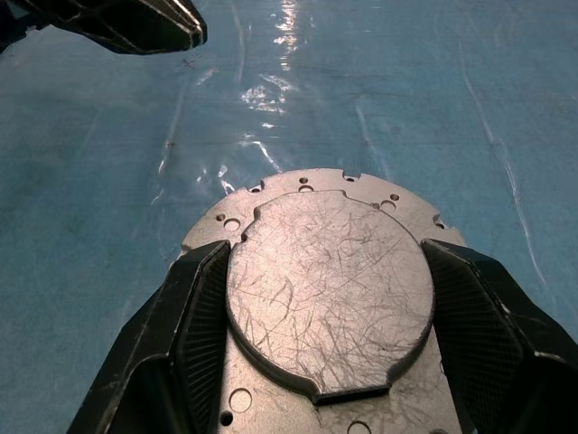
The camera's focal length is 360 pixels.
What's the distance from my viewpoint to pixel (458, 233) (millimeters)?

Approx. 107 millimeters.

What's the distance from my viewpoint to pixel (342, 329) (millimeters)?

Approx. 79 millimeters.

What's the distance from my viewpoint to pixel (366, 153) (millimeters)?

Approx. 177 millimeters.

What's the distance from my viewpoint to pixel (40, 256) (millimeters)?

Approx. 144 millimeters.

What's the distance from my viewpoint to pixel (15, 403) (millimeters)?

Approx. 114 millimeters.

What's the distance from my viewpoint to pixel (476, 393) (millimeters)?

Approx. 72 millimeters.

